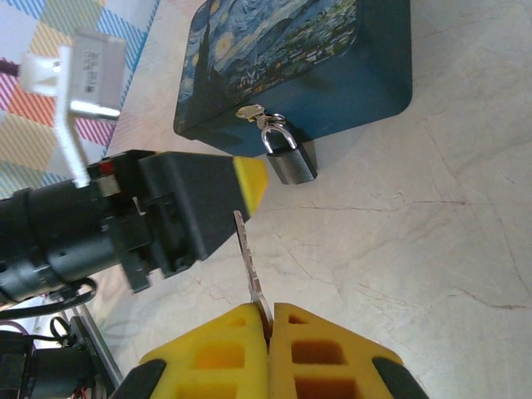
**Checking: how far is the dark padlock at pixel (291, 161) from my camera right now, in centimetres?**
Roughly 24 centimetres

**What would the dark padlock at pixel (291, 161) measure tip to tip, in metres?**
Roughly 0.05 metres

